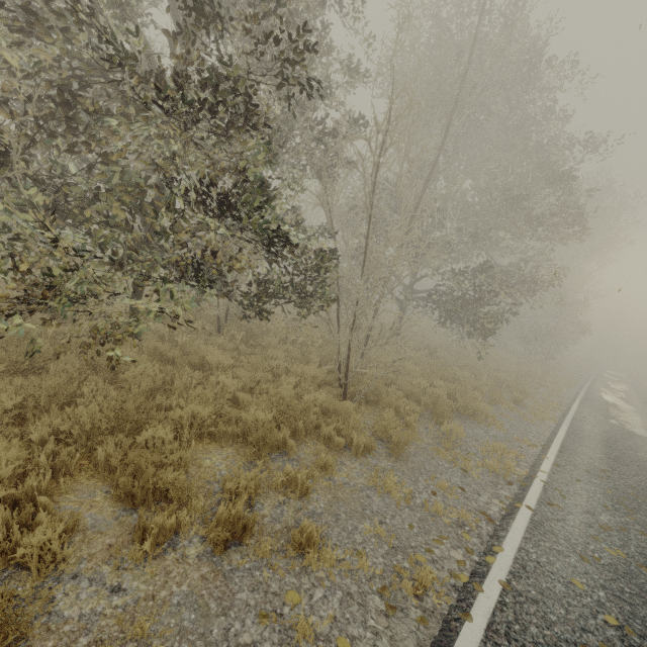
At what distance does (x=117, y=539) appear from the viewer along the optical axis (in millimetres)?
3283

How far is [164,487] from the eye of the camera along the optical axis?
152 inches

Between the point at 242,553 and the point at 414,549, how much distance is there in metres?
2.26

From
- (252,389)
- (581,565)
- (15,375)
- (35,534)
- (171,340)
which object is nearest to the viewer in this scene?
(35,534)

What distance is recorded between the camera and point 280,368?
9109 millimetres

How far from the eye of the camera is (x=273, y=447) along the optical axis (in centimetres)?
549

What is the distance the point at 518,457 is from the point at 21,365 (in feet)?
34.5

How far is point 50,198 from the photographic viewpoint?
17.8 ft

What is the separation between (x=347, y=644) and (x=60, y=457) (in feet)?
12.6

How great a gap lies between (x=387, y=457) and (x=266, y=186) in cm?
578

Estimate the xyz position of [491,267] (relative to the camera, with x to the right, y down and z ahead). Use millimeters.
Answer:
(7276, -2425, 13984)

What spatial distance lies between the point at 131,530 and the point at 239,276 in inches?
300

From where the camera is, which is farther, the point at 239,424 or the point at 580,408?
the point at 580,408

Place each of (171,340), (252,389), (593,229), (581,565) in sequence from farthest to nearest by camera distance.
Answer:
(593,229) > (171,340) > (252,389) > (581,565)

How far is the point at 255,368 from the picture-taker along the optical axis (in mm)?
8508

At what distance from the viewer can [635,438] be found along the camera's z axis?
12164mm

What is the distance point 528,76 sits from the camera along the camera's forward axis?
13.7 metres

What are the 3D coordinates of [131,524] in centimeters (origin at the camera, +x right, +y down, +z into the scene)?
(-206, 216, 349)

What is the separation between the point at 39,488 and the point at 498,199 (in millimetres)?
18763

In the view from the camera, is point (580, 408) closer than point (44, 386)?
No

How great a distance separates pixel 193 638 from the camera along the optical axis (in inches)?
105

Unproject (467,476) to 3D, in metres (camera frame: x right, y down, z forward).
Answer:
(2.87, 3.06, 6.45)
